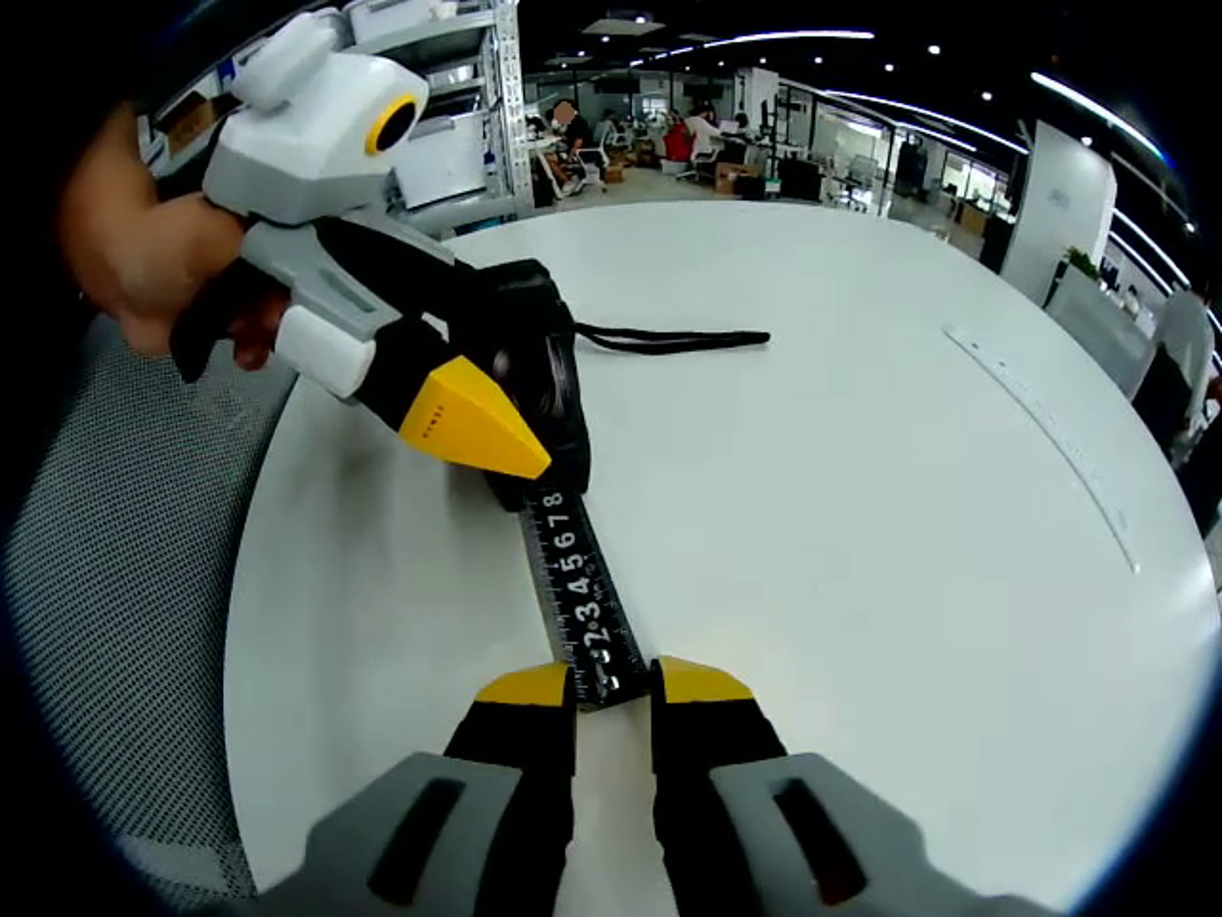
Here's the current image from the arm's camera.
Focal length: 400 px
is the black tape measure located at 587,621 over 4.2 cm wide
Return a boolean.
false
Quick one: depth of the black tape measure located at 587,621? Answer in centimeters. Roughly is fine. Tell me briefly.
Around 12 cm.
